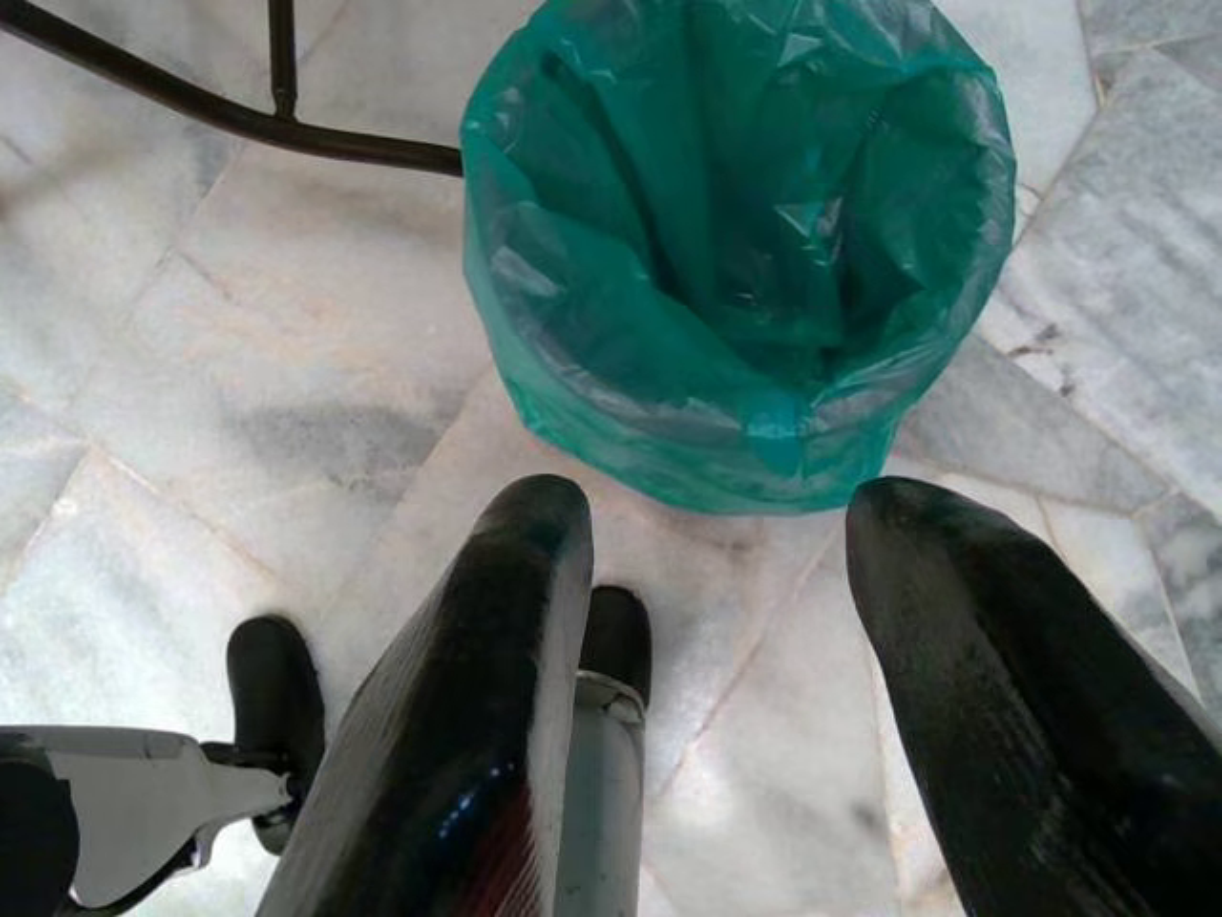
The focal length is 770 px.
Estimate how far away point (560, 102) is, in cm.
39.9
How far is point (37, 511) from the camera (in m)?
0.69
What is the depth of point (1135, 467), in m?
0.64
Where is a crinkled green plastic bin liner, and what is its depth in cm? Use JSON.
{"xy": [743, 247], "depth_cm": 55.5}
